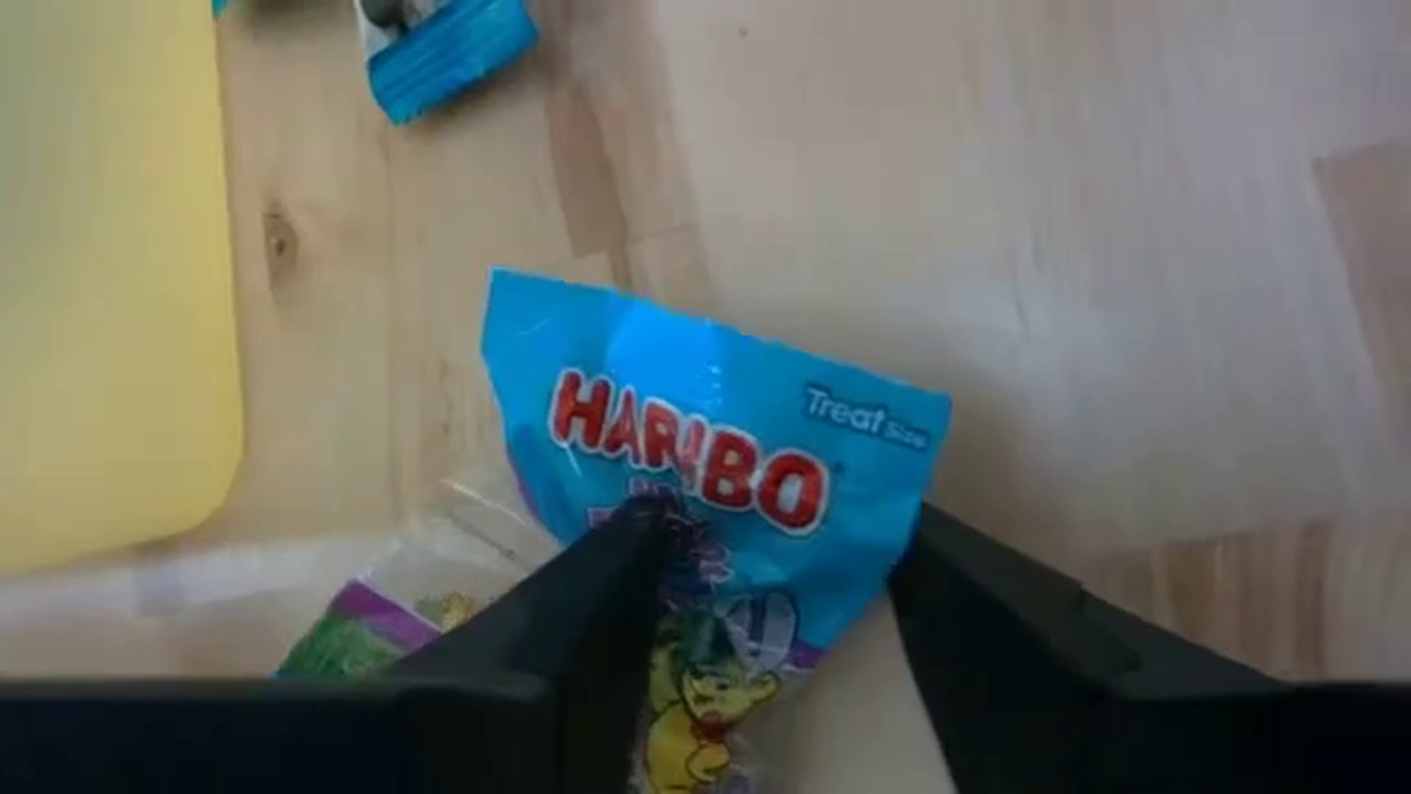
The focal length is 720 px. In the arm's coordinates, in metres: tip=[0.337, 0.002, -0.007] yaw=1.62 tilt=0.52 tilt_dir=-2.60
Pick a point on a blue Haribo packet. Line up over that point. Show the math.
Blue Haribo packet: at (717, 451)
Going straight down, the gripper lands at: (777, 528)
Error right in the image ≈ -0.003 m
Error up in the image ≈ 0.011 m
Image right, in the arm's axes = (cos(yaw), sin(yaw)) = (cos(1.62), sin(1.62)) = (-0.049, 0.999)
Image up, in the arm's axes = (-sin(yaw), cos(yaw)) = (-0.999, -0.049)
Move = error right * image right + error up * image up = -0.003 * (-0.049, 0.999) + 0.011 * (-0.999, -0.049) = (-0.011, -0.004) m
New position = tip + move = (0.337, 0.002) + (-0.011, -0.004) = (0.326, -0.002) m
Distance to move = sqrt((-0.011)^2 + (-0.004)^2) = 0.012 m
Lined up before the move (within 0.02 m)? 0.012 < 0.02, so yes
